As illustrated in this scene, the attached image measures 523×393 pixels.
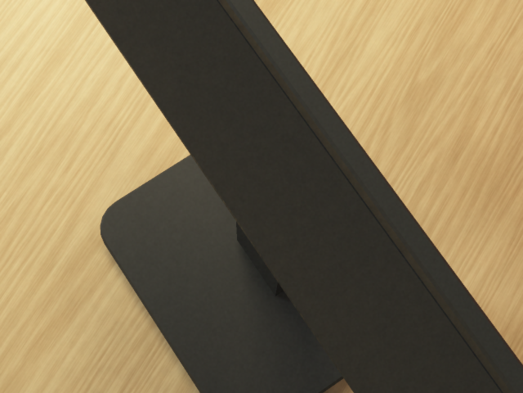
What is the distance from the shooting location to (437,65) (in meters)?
0.803

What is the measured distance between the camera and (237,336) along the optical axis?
28.67 inches

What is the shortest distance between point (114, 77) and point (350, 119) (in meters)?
0.205

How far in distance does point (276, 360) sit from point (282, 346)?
1.2 centimetres

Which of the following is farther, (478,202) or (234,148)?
(478,202)

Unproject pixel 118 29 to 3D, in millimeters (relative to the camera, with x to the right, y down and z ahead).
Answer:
(-89, -104, 583)

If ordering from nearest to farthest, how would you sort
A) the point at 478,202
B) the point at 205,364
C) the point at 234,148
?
the point at 234,148
the point at 205,364
the point at 478,202

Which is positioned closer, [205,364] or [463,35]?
[205,364]

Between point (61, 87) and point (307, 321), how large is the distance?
0.339 meters

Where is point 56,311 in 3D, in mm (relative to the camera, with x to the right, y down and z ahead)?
(-164, 92, 742)

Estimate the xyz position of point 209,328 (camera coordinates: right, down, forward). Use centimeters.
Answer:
(-4.1, 10.4, 73.0)

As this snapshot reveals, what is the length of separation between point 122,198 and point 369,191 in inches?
19.09

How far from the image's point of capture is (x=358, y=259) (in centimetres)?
35.8

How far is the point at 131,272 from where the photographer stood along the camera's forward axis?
741mm

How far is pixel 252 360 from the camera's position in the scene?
2.373 ft

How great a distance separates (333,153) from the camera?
0.304 m

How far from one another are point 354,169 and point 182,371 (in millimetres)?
466

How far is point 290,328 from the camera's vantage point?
2.396 ft

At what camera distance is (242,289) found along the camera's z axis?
73.8 cm

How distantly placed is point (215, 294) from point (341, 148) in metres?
0.452

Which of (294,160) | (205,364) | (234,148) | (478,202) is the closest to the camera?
(294,160)

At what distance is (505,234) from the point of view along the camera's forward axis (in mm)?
764

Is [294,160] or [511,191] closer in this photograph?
[294,160]
